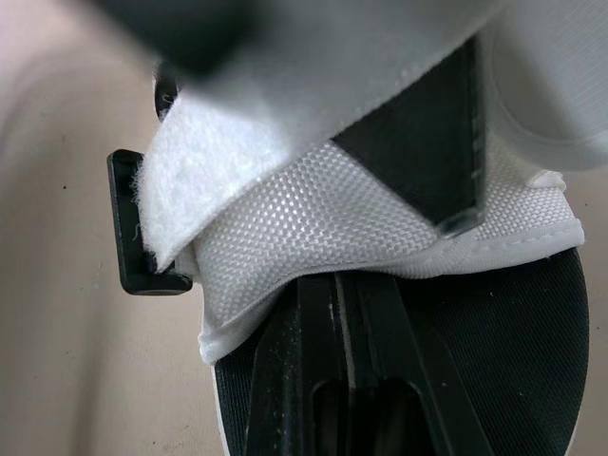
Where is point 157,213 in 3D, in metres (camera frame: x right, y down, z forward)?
(-0.027, -0.003, 0.069)

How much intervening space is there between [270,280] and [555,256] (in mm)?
71

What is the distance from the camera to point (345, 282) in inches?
2.71

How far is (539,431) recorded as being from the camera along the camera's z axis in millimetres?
77

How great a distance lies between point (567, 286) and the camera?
89mm

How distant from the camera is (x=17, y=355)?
10.5 centimetres

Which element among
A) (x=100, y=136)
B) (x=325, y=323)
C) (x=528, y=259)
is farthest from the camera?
(x=100, y=136)

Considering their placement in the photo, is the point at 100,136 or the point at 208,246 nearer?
the point at 208,246

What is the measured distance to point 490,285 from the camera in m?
0.088

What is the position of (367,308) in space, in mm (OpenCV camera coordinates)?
(11, 14, 64)

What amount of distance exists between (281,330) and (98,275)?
7.8 cm

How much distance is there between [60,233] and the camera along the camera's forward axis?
12.6cm

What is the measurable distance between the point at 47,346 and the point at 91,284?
2.0 cm

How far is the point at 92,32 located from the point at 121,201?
0.560 feet

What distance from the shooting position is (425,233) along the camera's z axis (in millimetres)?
66

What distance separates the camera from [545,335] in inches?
3.38

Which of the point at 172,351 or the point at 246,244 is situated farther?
the point at 172,351

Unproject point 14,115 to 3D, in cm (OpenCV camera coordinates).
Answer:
(-12.9, -5.0, 16.5)

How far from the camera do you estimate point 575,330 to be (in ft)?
0.280

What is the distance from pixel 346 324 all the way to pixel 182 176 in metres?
0.037

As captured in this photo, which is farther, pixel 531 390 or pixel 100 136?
pixel 100 136

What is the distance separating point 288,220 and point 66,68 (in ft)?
0.577

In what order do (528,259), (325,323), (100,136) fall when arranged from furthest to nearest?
(100,136), (528,259), (325,323)
